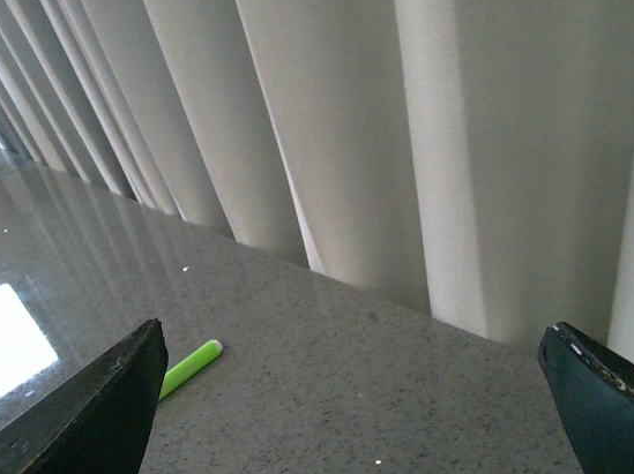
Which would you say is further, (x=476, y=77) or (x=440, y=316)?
(x=440, y=316)

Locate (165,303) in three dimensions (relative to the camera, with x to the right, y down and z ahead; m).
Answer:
(-0.165, 0.073, 0.498)

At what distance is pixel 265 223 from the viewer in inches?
21.11

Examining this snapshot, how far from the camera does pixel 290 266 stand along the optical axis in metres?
0.53

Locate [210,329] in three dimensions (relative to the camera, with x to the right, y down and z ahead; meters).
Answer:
(-0.104, 0.090, 0.449)

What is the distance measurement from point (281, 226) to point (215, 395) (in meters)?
0.21

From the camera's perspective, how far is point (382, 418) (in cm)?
32.8

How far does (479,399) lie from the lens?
1.058 ft

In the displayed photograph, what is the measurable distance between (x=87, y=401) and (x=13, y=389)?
45.0 centimetres

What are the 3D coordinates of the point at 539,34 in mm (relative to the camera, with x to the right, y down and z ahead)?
(124, -114, 256)

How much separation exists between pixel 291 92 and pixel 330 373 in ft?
0.75

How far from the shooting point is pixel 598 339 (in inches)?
13.56

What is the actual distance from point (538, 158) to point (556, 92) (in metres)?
0.04

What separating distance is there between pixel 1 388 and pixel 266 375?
264 mm

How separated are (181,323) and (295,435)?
0.19 m

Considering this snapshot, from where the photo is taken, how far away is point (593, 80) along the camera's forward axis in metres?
0.27

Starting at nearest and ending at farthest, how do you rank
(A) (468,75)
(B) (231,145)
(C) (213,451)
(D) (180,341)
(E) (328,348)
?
(A) (468,75) < (C) (213,451) < (E) (328,348) < (D) (180,341) < (B) (231,145)

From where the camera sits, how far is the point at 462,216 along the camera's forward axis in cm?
31.2

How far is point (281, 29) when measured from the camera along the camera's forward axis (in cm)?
33.9

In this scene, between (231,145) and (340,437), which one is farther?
(231,145)

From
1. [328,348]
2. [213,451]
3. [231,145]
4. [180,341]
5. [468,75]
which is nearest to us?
[468,75]

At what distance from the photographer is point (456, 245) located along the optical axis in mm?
334

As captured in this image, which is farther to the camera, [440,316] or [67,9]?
[67,9]
